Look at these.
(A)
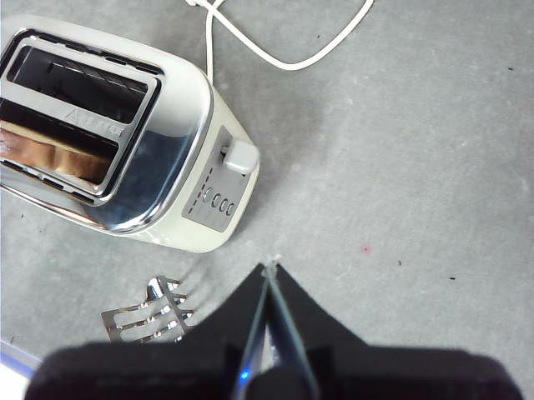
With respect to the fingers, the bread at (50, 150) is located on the left.
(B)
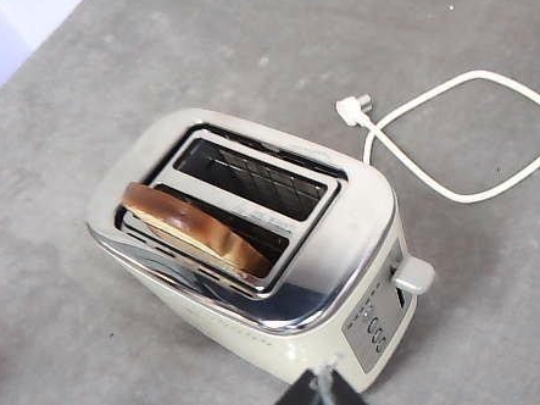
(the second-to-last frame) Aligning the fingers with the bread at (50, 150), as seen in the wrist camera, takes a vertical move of 0.9cm up.
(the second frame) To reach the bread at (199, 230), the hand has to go left.
